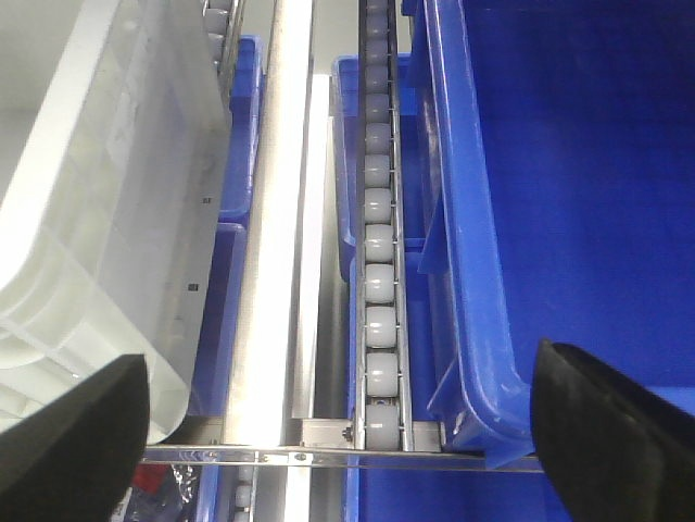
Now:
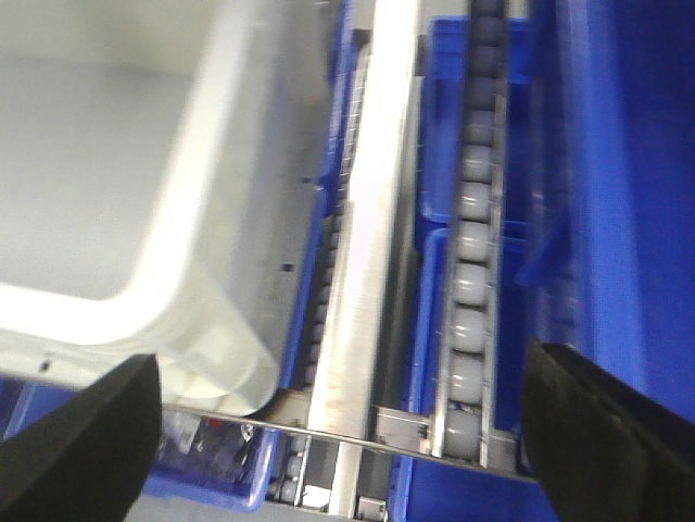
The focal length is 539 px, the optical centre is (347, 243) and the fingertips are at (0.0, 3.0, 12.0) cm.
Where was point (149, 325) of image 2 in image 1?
[0, 299]
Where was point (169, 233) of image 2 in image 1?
[22, 210]
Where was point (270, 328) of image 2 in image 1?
[179, 351]
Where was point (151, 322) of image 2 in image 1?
[3, 296]
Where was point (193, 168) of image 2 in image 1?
[48, 148]
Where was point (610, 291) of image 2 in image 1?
[471, 247]
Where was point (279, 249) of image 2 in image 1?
[182, 270]
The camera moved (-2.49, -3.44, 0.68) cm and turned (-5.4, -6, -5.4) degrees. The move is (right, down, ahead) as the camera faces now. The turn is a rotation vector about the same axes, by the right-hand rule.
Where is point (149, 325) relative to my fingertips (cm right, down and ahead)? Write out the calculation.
Same point in image 1: (0, 299)
Lens distortion: small
Without the rotation = (0, 299) rotated by (5.4, 6, 5.4) degrees = (75, 218)
Disparity in y = 218 - 325 = -107 px
Pixels from centre = 218 - 243 = -25 px
Depth = (focal length * move down - pixels from centre * move ahead) / disparity = (539 * (-3.44) - (-25) * 0.68) / (-107) = (-1854.16 - (-17)) / (-107) = -1837.16 / (-107) = 17.2 cm
Right of the camera = (x - centre x) * depth / focal length = (149 - 347) * 17.2 / 539 = -6.3 cm
Down from the camera = (y - centre y) * depth / focal length = (325 - 243) * 17.2 / 539 = 2.6 cm
Offset = (right, down, depth) - fingertips = (-6.3, 2.6, 17.2) - (0.0, 3.0, 12.0) = (-6.3, -0.4, 5.2) cm
Is that point where the fingertips would close? no
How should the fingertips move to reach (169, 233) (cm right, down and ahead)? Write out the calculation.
Same point in image 1: (22, 210)
Lens distortion: small
Without the rotation = (22, 210) rotated by (5.4, 6, 5.4) degrees = (98, 135)
Disparity in y = 135 - 233 = -98 px
Pixels from centre = 135 - 243 = -108 px
Depth = (focal length * move down - pixels from centre * move ahead) / disparity = (539 * (-3.44) - (-108) * 0.68) / (-98) = (-1854.16 - (-73.44)) / (-98) = -1780.72 / (-98) = 18.2 cm
Right of the camera = (x - centre x) * depth / focal length = (169 - 347) * 18.2 / 539 = -6.0 cm
Down from the camera = (y - centre y) * depth / focal length = (233 - 243) * 18.2 / 539 = -0.3 cm
Offset = (right, down, depth) - fingertips = (-6.0, -0.3, 18.2) - (0.0, 3.0, 12.0) = (-6.0, -3.3, 6.2) cm
Is that point where the fingertips would close? no
